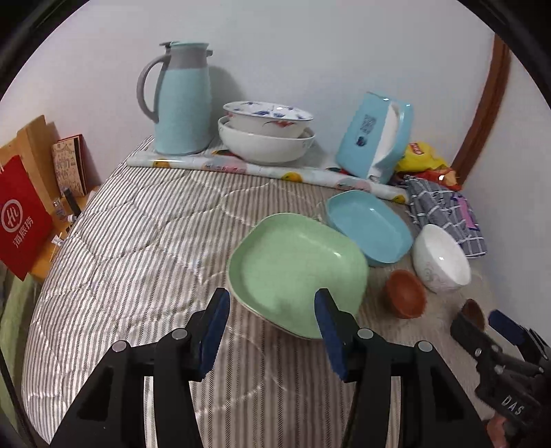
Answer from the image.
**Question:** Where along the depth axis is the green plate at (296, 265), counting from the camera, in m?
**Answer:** About 0.247 m

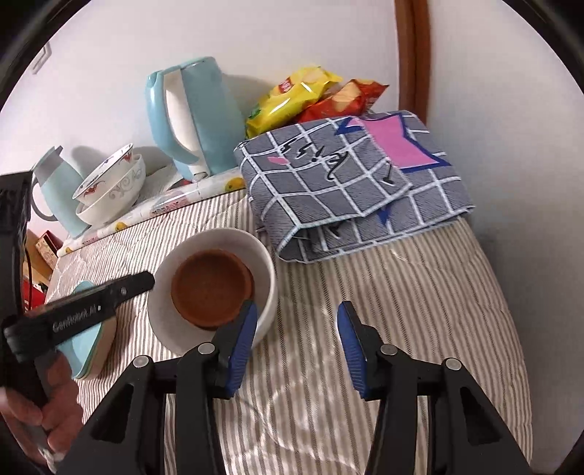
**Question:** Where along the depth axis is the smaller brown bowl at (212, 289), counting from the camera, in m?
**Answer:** About 0.181 m

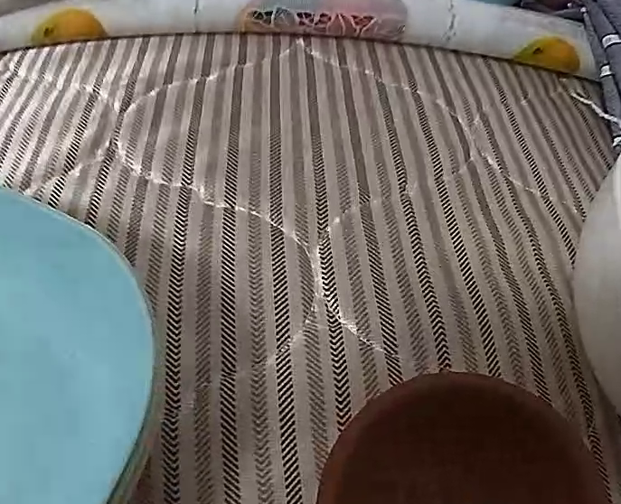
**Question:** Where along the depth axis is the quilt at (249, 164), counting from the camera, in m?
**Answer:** About 0.202 m

